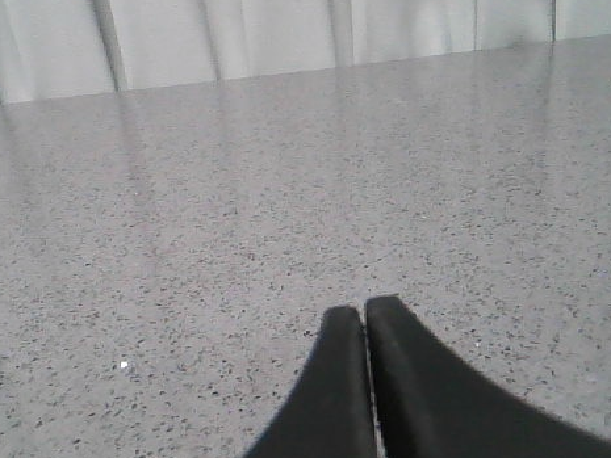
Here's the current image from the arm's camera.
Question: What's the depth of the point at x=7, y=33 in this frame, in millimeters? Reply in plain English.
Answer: Along the camera's viewing axis, the point at x=7, y=33 is 674 mm out.

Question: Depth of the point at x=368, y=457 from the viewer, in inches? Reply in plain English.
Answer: The distance from the camera to the point at x=368, y=457 is 2.6 in.

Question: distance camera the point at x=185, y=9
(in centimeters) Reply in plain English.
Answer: Relative to the camera, the point at x=185, y=9 sits at a depth of 68.2 cm.

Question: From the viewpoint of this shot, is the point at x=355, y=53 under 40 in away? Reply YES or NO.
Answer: YES

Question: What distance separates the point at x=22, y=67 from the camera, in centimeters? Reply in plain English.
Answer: The camera is separated from the point at x=22, y=67 by 69.1 cm.

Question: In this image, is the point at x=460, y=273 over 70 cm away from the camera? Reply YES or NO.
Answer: NO

